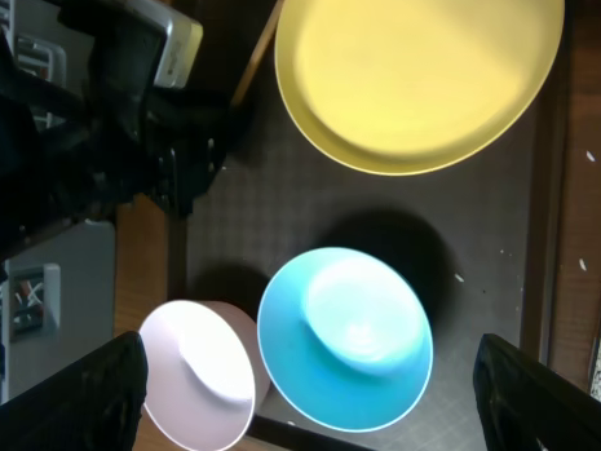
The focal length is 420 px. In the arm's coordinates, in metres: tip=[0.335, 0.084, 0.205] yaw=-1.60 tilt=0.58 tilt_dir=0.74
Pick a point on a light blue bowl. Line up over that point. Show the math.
Light blue bowl: pixel (344, 335)
Spot straight below the gripper: (436, 261)
Error right in the picture ≈ -0.066 m
Error up in the picture ≈ -0.060 m
Picture right, in the arm's axes = (cos(yaw), sin(yaw)) = (cos(-1.60), sin(-1.60)) = (-0.029, -1.000)
Picture up, in the arm's axes = (-sin(yaw), cos(yaw)) = (1.000, -0.029)
Move = error right × picture right + error up × picture up = -0.066 × (-0.029, -1.000) + (-0.060) × (1.000, -0.029) = (-0.058, 0.068) m
New position = tip + move = (0.335, 0.084) + (-0.058, 0.068) = (0.277, 0.152) m
Length of the move = √((-0.058)² + 0.068²) = 0.089 m
Lined up to begin with (within 0.02 m)? 0.089 ≥ 0.02, so no
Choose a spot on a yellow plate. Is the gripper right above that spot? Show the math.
Yellow plate: pixel (414, 62)
Spot straight below the gripper: (436, 261)
Error right in the picture ≈ -0.015 m
Error up in the picture ≈ 0.136 m
Picture right, in the arm's axes = (cos(yaw), sin(yaw)) = (cos(-1.60), sin(-1.60)) = (-0.029, -1.000)
Picture up, in the arm's axes = (-sin(yaw), cos(yaw)) = (1.000, -0.029)
Move = error right × picture right + error up × picture up = -0.015 × (-0.029, -1.000) + 0.136 × (1.000, -0.029) = (0.136, 0.011) m
New position = tip + move = (0.335, 0.084) + (0.136, 0.011) = (0.471, 0.095) m
Length of the move = √(0.136² + 0.011²) = 0.136 m
Lined up (within 0.02 m)? 0.136 ≥ 0.02, so no
